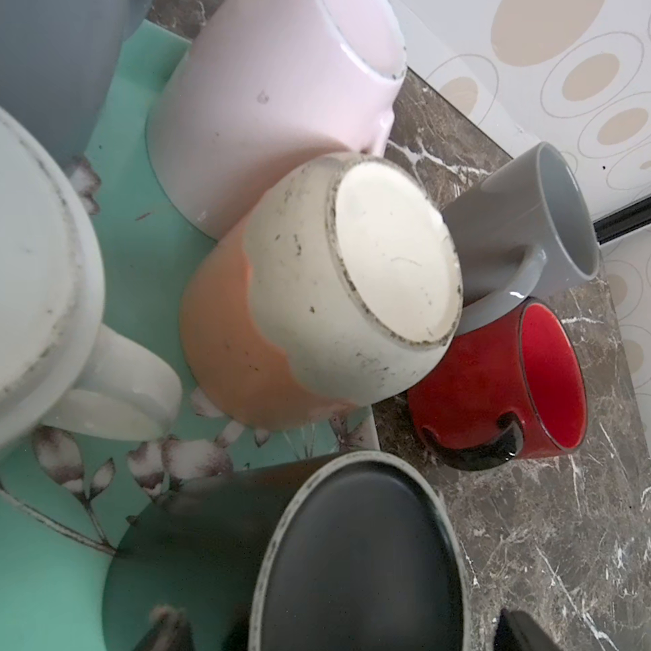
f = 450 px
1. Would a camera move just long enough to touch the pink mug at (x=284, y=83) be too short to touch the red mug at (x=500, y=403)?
yes
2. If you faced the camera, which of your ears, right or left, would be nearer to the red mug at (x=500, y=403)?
left
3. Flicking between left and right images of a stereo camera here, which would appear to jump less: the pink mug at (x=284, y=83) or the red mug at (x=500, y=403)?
the red mug
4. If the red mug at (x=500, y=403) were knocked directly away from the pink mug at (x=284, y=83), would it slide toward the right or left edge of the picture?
right
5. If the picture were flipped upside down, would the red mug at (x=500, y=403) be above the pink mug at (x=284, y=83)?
yes
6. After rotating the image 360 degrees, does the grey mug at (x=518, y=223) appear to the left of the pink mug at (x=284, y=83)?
no
